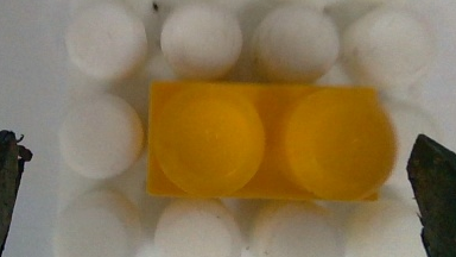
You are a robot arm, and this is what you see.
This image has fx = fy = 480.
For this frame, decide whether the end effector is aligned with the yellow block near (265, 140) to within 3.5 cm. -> yes
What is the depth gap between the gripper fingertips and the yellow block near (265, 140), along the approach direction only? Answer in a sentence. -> Only counting the approach direction, the yellow block near (265, 140) is forward of the fingertip plane by 1.6 cm.
